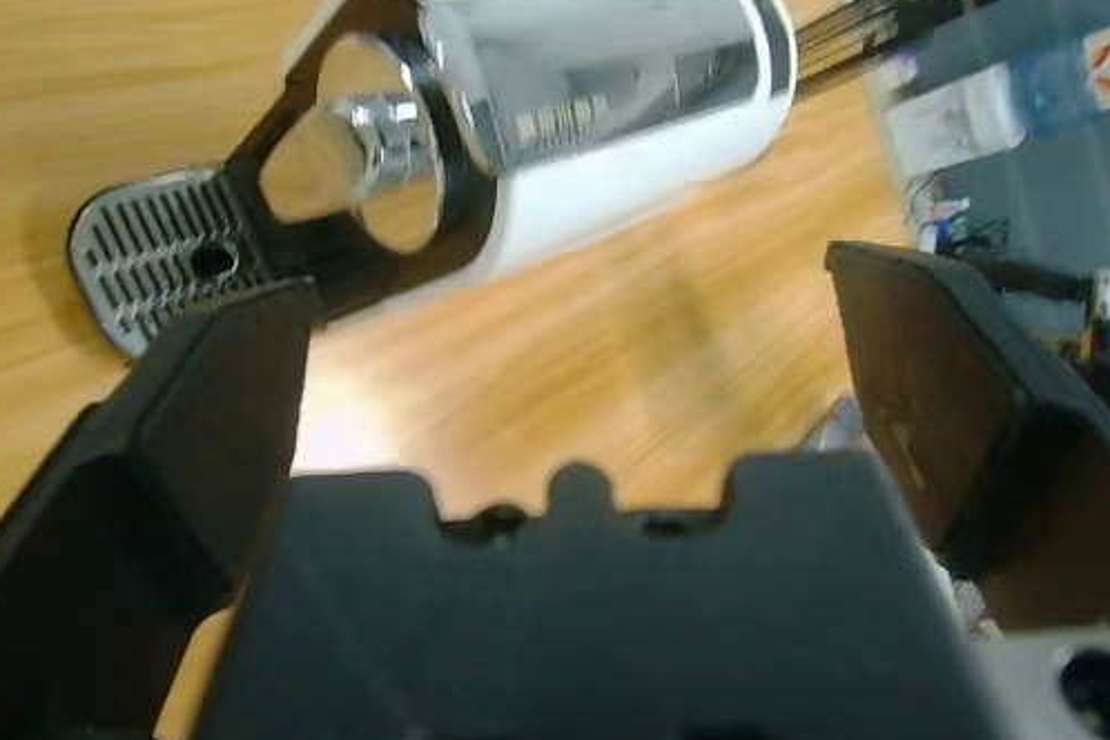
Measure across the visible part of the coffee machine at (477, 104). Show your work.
True size ≈ 32.1 cm
Edge pixels: (70, 231), (783, 9)
Size in pixels = √((783 - 70)² + (231 - 9)²) = 747 px
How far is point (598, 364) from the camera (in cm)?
50.6
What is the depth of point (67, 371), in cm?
28.7
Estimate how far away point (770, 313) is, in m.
0.684
